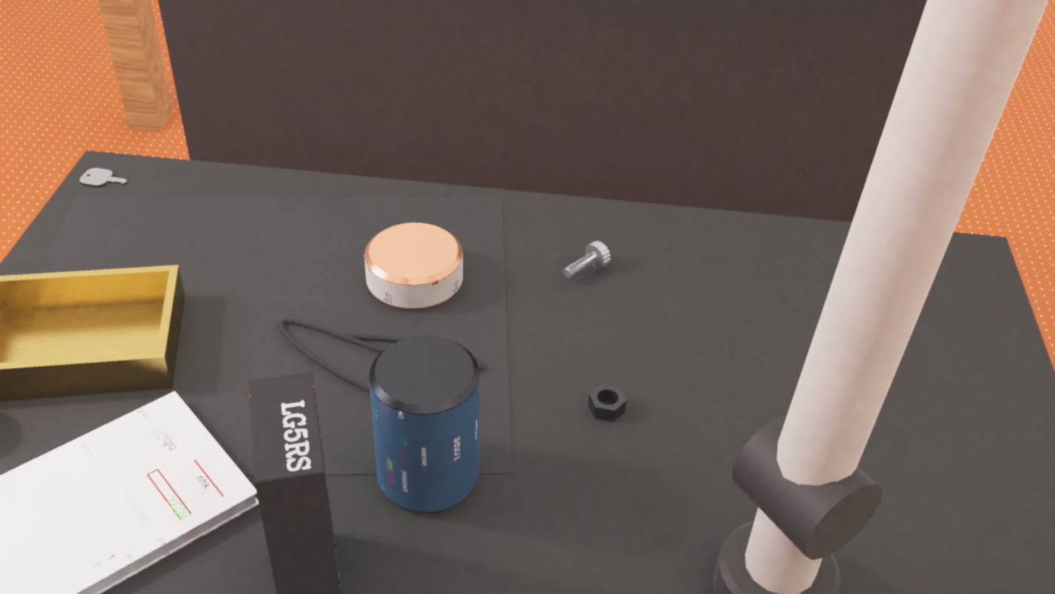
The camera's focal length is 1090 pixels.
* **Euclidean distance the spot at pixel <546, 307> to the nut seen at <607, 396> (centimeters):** 12.1
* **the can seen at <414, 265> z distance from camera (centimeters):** 93.2
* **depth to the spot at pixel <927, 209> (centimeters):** 50.7
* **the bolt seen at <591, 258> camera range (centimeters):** 98.1
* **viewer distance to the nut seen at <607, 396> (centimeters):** 86.4
